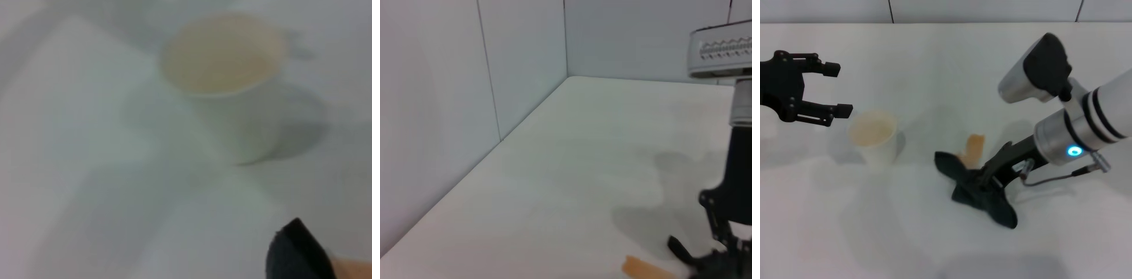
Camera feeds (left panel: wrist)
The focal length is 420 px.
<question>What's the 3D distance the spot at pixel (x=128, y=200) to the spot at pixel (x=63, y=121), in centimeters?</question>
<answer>roughly 11.2 centimeters</answer>
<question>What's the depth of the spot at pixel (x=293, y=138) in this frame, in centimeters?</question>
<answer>Roughly 30.5 centimeters from the viewpoint.</answer>
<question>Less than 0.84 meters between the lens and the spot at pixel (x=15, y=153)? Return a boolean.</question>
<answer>True</answer>
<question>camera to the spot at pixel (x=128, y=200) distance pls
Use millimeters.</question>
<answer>I'd say 310 millimeters.</answer>
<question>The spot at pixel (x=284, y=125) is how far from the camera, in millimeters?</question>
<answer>About 313 millimeters.</answer>
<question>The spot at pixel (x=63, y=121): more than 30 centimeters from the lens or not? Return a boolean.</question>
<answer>True</answer>
